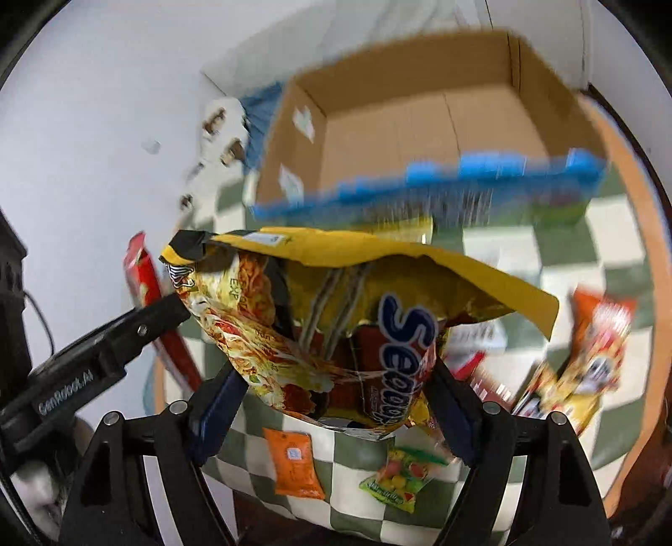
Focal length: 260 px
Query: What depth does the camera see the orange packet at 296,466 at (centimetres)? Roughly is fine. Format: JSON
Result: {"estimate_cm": 27}
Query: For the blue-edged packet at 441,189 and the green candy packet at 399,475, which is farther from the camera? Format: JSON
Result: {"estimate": "green candy packet"}
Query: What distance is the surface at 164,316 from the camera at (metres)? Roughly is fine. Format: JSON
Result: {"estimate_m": 0.11}
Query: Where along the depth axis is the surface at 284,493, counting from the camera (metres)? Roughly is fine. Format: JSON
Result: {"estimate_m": 0.28}
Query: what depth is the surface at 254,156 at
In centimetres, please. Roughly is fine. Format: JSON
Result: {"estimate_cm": 105}
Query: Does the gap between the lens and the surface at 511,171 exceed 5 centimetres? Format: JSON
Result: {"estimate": true}
